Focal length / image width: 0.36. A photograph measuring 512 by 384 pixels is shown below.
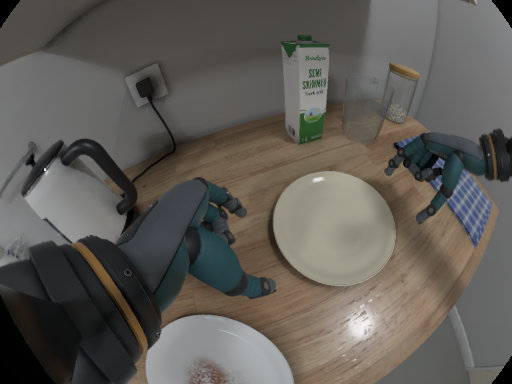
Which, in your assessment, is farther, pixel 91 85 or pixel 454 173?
pixel 91 85

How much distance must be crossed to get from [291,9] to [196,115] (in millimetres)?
369

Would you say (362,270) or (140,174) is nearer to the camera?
(362,270)

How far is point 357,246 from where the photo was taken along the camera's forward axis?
23.5cm

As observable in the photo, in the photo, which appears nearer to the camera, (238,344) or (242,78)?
(238,344)

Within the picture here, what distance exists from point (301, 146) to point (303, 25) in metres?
0.327

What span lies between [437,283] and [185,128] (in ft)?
2.105

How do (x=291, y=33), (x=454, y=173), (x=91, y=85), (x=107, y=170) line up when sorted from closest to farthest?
(x=454, y=173), (x=107, y=170), (x=91, y=85), (x=291, y=33)

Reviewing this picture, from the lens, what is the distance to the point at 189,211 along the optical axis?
0.101 meters

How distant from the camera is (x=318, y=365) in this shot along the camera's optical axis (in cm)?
14.6

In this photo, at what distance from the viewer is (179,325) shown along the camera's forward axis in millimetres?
183

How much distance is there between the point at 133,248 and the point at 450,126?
3.928 feet

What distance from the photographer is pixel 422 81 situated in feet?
1.758

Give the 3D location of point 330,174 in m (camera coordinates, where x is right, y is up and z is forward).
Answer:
(0.134, 0.032, 0.311)

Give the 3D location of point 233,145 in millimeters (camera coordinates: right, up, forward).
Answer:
(-54, 111, 426)

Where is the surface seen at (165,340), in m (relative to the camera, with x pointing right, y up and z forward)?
(-0.124, -0.203, 0.170)

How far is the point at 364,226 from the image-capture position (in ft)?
0.827

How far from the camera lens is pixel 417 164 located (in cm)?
20.7

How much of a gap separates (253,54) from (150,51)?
0.783 feet

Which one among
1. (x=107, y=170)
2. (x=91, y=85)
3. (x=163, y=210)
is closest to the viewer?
(x=163, y=210)

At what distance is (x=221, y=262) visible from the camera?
0.096 m

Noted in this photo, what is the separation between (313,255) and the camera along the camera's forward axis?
0.237m

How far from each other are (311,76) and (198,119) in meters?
0.298
